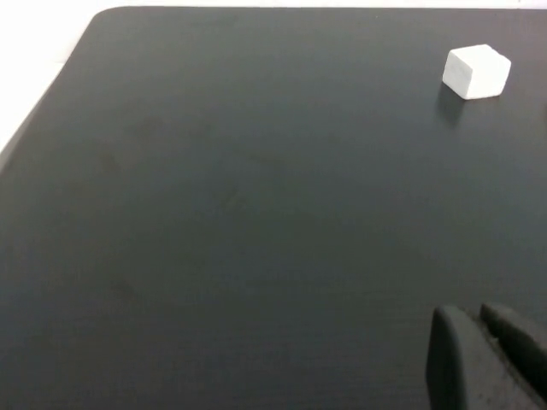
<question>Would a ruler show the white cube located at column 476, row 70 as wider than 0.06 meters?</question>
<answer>No.</answer>
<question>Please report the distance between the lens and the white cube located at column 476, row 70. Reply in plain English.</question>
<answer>In camera coordinates, the white cube located at column 476, row 70 has a depth of 39.6 centimeters.</answer>
